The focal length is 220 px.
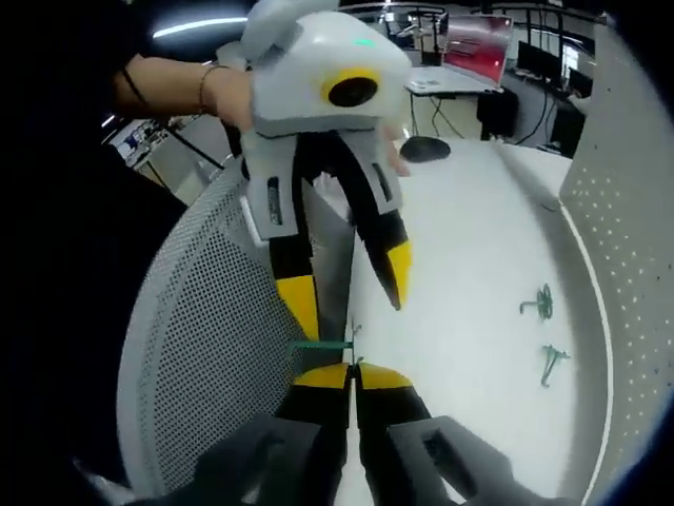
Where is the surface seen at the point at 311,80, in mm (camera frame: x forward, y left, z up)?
(67, 16, 72)

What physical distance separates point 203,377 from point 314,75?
8.38 inches

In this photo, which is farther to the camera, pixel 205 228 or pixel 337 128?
pixel 205 228

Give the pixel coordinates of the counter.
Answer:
(474,275)

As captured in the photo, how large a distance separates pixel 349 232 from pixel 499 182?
288mm

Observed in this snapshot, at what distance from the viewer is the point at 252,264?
19.1cm

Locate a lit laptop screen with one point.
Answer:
(478, 47)

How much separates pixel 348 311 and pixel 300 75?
0.739 feet

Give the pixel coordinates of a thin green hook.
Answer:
[321,345]

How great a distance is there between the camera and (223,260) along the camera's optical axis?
0.170 metres

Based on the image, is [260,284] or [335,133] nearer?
[335,133]

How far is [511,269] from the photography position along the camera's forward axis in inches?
9.16

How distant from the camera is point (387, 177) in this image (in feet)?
0.448

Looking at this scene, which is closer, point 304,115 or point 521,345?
point 304,115

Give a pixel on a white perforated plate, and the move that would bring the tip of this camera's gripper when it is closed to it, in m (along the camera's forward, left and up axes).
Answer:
[200,347], offset (0.012, 0.133, -0.016)

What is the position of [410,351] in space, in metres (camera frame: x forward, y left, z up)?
(0.209, -0.061, -0.095)

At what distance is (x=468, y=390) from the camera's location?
6.79 inches

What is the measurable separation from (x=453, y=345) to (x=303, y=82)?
24.5 centimetres

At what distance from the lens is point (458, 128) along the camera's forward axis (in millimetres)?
1870

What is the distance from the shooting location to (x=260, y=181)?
107 millimetres

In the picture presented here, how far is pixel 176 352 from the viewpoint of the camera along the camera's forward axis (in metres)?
0.123
